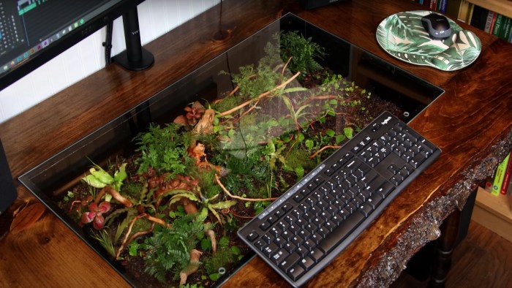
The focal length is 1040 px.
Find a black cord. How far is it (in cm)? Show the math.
Location: (108, 44)
Edge pixels: (107, 65), (110, 21)
Size in pixels = √((110 − 107)² + (65 − 21)²) = 44 px
Actual size ≈ 10.5 cm
Distance = focal length × actual size ÷ size in pixels = 1040 × 10.5 ÷ 44 = 248.2 cm
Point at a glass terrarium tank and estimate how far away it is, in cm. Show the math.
Location: (219, 151)
Edge pixels: (78, 233), (382, 61)
Size in pixels = √((382 − 78)² + (233 − 61)²) = 349 px
Actual size ≈ 76.7 cm
Distance = focal length × actual size ÷ size in pixels = 1040 × 76.7 ÷ 349 = 228.6 cm
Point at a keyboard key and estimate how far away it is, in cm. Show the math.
Location: (341, 232)
Edge pixels: (321, 249), (362, 214)
Size in pixels = √((362 − 321)² + (249 − 214)²) = 54 px
Actual size ≈ 11.0 cm
Distance = focal length × actual size ÷ size in pixels = 1040 × 11.0 ÷ 54 = 211.9 cm
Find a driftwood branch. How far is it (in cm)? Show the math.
Location: (259, 96)
Edge pixels: (219, 116), (300, 74)
Size in pixels = √((300 − 219)² + (116 − 74)²) = 91 px
Actual size ≈ 21.2 cm
Distance = focal length × actual size ÷ size in pixels = 1040 × 21.2 ÷ 91 = 242.3 cm
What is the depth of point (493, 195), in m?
3.291
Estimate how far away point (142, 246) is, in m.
2.117
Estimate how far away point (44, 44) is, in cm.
208.4
